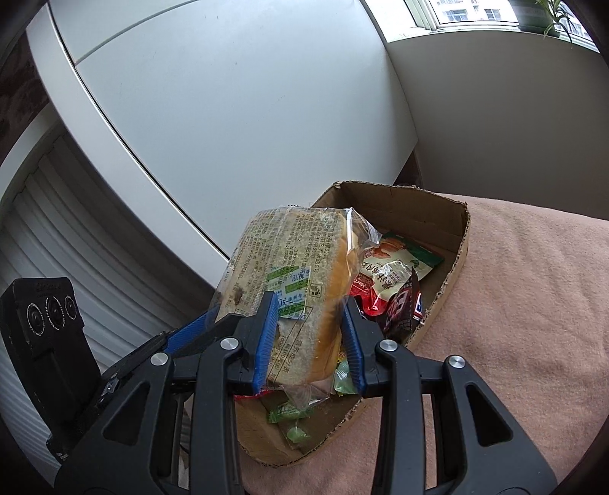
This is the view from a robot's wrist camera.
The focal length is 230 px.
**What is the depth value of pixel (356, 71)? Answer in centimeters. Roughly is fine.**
about 38 centimeters

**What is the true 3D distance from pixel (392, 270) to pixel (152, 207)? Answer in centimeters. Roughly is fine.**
about 25 centimeters

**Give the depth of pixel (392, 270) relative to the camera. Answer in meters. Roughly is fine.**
about 0.20 meters

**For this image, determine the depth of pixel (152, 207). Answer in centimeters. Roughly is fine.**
about 20 centimeters

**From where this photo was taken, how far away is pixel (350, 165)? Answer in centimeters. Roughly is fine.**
about 42 centimeters

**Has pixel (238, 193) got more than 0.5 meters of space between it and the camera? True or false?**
false

